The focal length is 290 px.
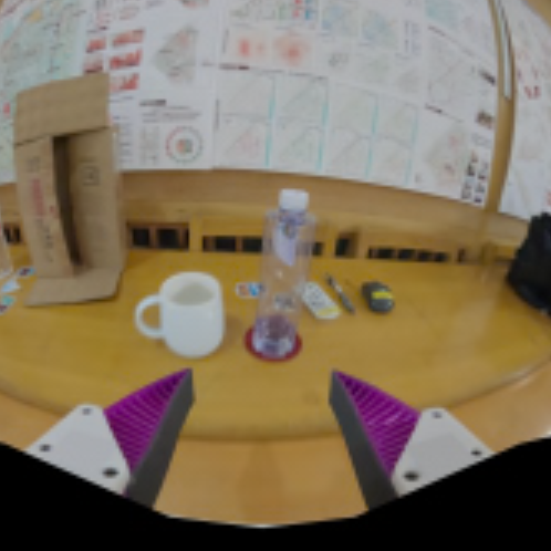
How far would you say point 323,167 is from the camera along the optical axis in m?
0.644

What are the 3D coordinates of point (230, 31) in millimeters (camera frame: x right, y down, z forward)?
(-90, -526, 452)

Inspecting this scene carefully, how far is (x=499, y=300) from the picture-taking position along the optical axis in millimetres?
624

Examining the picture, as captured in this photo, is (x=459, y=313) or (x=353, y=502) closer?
(x=353, y=502)

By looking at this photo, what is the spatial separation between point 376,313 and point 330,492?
35.0cm

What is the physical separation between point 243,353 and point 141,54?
65.3cm

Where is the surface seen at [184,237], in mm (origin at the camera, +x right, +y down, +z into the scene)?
(-236, -98, 723)

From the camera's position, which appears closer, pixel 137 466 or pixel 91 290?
pixel 137 466

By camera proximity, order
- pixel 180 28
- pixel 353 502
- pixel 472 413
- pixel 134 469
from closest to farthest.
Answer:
pixel 134 469 → pixel 353 502 → pixel 472 413 → pixel 180 28

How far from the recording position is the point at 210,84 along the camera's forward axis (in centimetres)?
51.3

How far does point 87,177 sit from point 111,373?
1.188 feet

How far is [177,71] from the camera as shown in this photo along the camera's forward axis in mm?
484

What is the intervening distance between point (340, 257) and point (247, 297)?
354 mm

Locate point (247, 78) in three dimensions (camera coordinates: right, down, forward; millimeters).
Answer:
(-56, -424, 518)

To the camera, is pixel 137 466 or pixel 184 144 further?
pixel 184 144

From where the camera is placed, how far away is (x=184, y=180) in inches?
25.20

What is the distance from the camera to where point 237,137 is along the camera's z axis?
587mm

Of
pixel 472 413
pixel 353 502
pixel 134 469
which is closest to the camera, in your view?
pixel 134 469

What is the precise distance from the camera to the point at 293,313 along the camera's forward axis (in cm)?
37.8

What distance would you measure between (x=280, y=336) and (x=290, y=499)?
0.222 m

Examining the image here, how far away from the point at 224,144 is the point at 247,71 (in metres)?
0.178

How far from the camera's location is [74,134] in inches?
15.41

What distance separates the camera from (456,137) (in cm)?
61.8
